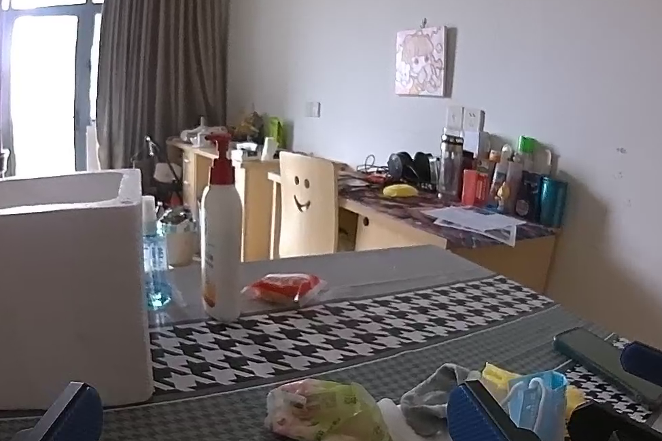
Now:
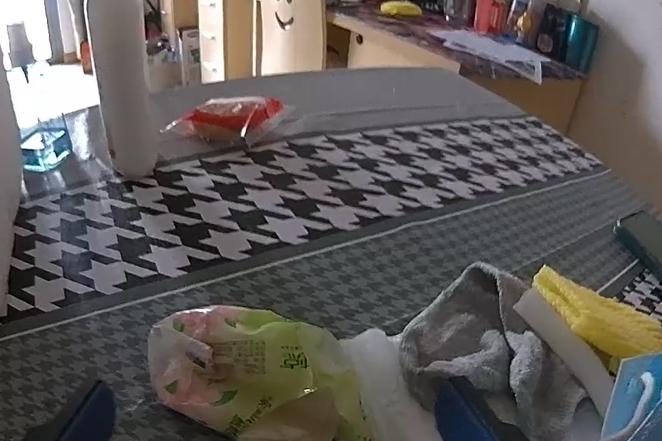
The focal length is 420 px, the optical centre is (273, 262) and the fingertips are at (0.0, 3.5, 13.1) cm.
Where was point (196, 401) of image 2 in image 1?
[296, 427]
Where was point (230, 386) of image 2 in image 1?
[314, 420]
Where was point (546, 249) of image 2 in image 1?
[496, 361]
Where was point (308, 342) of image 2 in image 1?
[357, 392]
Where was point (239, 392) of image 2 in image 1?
[320, 421]
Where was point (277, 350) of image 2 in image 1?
[342, 396]
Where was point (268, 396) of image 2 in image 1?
[337, 418]
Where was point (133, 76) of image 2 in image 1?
[234, 254]
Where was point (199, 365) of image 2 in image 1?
[298, 407]
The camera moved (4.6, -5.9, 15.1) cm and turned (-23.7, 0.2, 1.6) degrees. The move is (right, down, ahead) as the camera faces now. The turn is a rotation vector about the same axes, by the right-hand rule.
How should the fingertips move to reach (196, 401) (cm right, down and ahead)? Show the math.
Match in image 1: (296, 427)
Lens distortion: small
Corrected for the turn = (296, 427) rotated by (23.7, -0.2, -1.6) degrees = (295, 245)
Shift in y = 245 - 401 = -156 px
Pixels from centre = 245 - 262 = -17 px
Depth = (focal length * move down - pixels from centre * move ahead) / shift = (420 * (-5.9) - (-17) * 15.1) / (-156) = (-2478 - (-256.7)) / (-156) = -2221.3 / (-156) = 14.2 cm
Right of the camera ≈ -2.7 cm
Down from the camera ≈ 4.9 cm
Offset = (right, down, depth) - fingertips = (-2.7, 4.9, 14.2) - (0.0, 3.5, 13.1) = (-2.7, 1.4, 1.1) cm
Between the fingers? maybe
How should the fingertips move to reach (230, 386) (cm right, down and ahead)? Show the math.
Match in image 1: (314, 420)
Lens distortion: small
Corrected for the turn = (314, 420) rotated by (23.7, -0.2, -1.6) degrees = (312, 238)
Shift in y = 238 - 386 = -148 px
Pixels from centre = 238 - 262 = -24 px
Depth = (focal length * move down - pixels from centre * move ahead) / shift = (420 * (-5.9) - (-24) * 15.1) / (-148) = (-2478 - (-362.4)) / (-148) = -2115.6 / (-148) = 14.3 cm
Right of the camera ≈ -1.5 cm
Down from the camera ≈ 4.4 cm
Offset = (right, down, depth) - fingertips = (-1.5, 4.4, 14.3) - (0.0, 3.5, 13.1) = (-1.5, 0.9, 1.2) cm
Between the fingers? maybe
